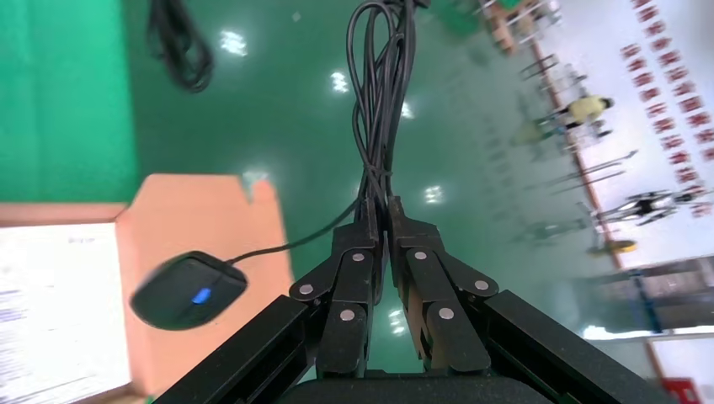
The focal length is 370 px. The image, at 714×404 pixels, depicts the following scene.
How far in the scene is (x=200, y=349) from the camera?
1.562 feet

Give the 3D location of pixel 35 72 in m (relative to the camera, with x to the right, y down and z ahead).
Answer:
(-0.434, -0.179, 0.488)

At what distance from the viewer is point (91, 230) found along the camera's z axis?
0.469 meters

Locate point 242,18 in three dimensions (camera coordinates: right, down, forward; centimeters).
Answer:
(-25.9, -41.6, 81.1)

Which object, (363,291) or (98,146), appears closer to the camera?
(363,291)

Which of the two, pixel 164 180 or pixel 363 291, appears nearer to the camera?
pixel 363 291

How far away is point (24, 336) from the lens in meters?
0.395

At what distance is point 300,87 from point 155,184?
1.595ft

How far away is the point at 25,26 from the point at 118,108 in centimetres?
14.3

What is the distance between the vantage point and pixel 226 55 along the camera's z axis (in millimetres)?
741

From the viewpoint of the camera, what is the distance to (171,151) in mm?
589

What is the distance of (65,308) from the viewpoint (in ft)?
1.399

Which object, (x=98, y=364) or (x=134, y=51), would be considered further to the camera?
(x=134, y=51)

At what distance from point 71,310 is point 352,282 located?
0.480m

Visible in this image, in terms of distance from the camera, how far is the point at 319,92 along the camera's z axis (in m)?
0.926

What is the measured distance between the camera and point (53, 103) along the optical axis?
0.490 metres

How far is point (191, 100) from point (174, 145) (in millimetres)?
103

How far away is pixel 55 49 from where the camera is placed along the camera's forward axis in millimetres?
515

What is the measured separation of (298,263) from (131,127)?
1.136ft

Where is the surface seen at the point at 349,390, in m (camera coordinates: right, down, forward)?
(-0.002, 0.033, 0.066)

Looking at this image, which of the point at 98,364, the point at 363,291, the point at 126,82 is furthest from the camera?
the point at 126,82

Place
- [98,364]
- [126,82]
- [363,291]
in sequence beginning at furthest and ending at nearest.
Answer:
1. [126,82]
2. [98,364]
3. [363,291]

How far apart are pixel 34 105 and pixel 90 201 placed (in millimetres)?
142
